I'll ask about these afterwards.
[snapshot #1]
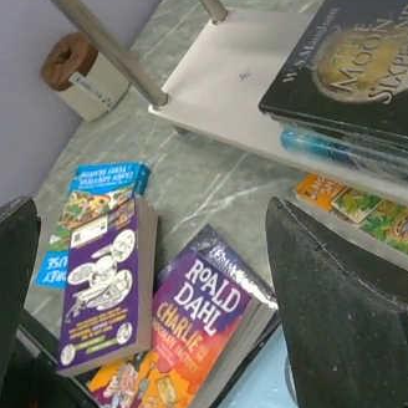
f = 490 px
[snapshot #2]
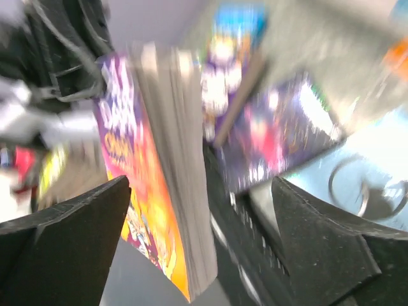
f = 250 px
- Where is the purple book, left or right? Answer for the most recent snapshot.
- right
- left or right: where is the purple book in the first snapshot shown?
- left
